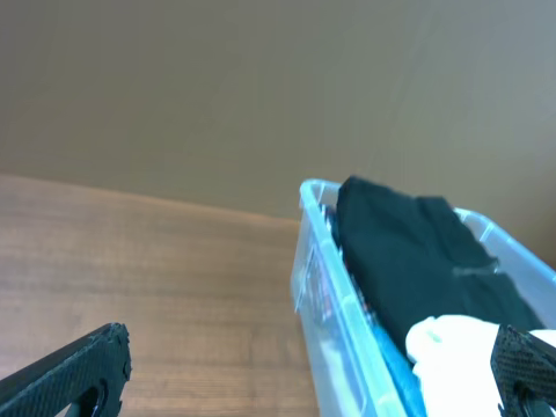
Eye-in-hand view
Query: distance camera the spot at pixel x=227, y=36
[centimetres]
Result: About 52.7 centimetres.
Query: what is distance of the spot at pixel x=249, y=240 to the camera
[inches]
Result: I'd say 22.7 inches.
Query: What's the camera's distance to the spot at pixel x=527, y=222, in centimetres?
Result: 73.7 centimetres from the camera.
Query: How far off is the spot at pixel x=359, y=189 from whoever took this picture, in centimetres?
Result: The spot at pixel x=359, y=189 sits about 43.2 centimetres away.
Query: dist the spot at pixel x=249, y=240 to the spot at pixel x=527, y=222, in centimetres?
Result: My estimate is 58.7 centimetres.
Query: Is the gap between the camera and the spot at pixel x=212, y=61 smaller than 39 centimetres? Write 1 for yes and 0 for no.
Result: 0
